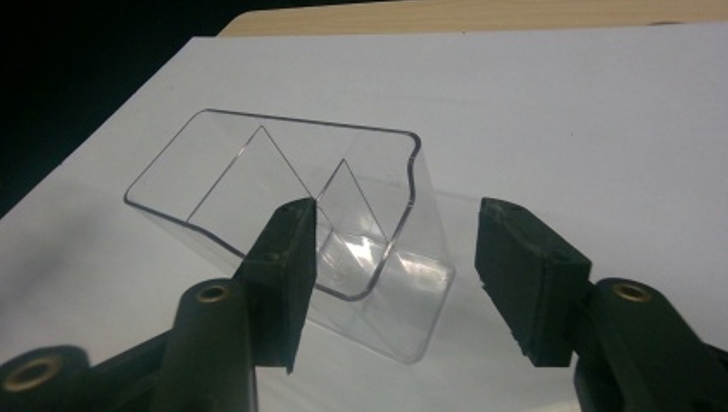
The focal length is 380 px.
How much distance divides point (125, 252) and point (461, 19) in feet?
1.264

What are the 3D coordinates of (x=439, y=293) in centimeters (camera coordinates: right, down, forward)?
(4.0, 4.7, 20.1)

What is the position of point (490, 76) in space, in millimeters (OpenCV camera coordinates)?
(98, -100, 290)

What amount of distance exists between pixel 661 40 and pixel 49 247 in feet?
1.751

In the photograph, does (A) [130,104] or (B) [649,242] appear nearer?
(B) [649,242]

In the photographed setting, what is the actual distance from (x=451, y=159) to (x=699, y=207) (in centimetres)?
13.3

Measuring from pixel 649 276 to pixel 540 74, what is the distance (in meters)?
0.162

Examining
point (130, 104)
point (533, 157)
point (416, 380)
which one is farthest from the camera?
point (130, 104)

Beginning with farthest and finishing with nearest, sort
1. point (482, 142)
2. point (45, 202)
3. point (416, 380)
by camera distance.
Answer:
point (45, 202) → point (482, 142) → point (416, 380)

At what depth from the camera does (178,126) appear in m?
0.405

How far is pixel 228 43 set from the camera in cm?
48.8

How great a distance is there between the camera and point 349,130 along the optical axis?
15.2cm

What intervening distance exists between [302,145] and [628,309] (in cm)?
14.4

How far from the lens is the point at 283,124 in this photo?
0.562 feet

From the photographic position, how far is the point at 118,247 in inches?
12.61

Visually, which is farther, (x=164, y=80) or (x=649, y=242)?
(x=164, y=80)

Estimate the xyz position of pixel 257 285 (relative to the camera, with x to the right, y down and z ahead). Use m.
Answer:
(-0.020, 0.015, 0.072)

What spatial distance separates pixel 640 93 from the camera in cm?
23.6

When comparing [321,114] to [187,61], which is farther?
[187,61]

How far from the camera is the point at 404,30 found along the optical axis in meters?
0.404

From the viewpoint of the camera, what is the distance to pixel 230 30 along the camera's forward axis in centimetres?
55.4

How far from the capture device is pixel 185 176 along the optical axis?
7.52 inches

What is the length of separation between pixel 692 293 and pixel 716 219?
0.141 ft
